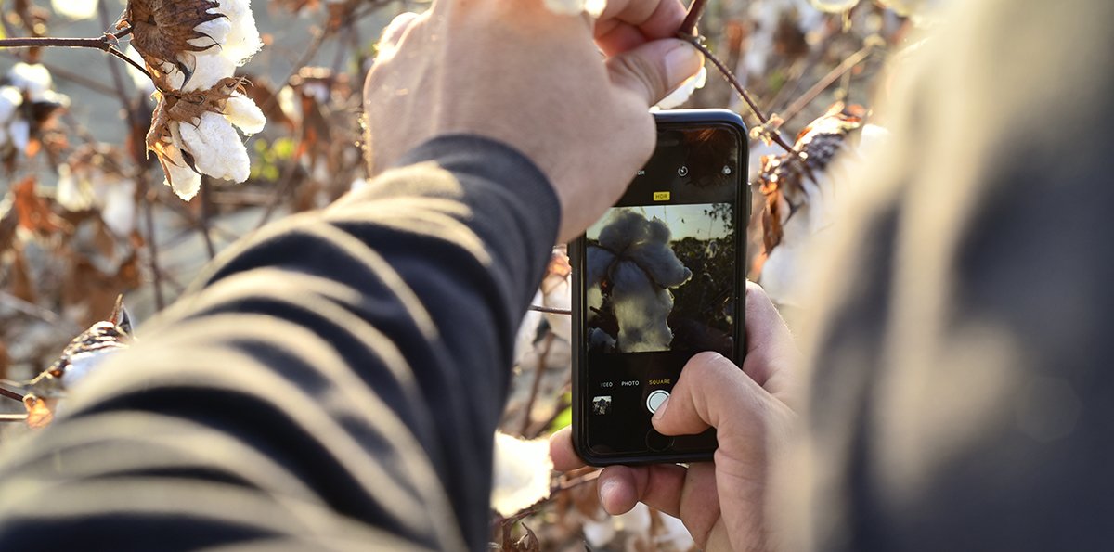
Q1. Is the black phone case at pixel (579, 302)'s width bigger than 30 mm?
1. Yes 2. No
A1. 1

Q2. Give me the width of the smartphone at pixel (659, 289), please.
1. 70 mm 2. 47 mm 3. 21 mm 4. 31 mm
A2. 1

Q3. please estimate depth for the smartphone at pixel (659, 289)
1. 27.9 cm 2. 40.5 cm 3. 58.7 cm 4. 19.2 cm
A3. 3

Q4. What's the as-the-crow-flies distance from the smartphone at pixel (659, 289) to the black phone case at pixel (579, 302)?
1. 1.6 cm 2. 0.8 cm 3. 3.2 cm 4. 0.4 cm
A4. 3

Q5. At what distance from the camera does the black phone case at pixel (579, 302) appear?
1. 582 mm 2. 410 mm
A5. 1

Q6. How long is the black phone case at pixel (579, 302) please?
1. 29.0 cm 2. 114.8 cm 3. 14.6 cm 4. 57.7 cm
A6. 3

